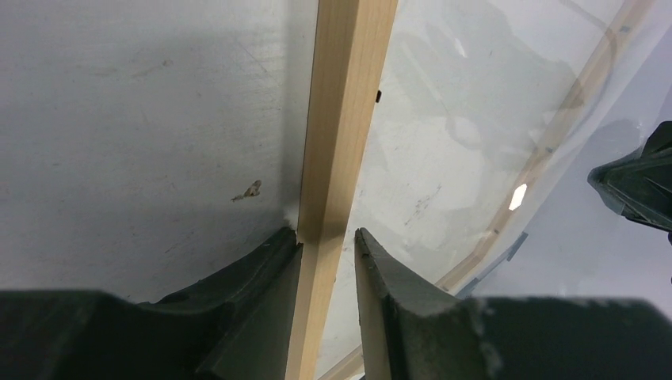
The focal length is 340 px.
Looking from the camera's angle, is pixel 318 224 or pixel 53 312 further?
pixel 318 224

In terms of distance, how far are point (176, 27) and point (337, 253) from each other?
0.411 ft

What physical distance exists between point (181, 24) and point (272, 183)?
0.201ft

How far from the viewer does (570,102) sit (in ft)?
1.192

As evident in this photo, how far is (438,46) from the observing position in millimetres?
146

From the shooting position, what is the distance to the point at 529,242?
789mm

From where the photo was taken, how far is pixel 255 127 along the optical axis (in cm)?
10.5

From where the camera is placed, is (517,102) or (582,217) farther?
(582,217)

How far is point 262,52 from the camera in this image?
92 mm

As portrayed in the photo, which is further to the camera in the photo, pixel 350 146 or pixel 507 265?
pixel 507 265

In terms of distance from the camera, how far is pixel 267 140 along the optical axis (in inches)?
4.40

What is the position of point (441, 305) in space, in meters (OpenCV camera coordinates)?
(0.021, 0.022, 0.066)

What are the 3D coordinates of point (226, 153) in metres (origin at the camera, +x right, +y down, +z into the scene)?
(-0.033, -0.013, 0.104)

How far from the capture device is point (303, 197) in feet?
0.463

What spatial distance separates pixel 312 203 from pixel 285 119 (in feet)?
0.136

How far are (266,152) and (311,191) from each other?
3.0cm

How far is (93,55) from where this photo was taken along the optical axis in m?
0.068

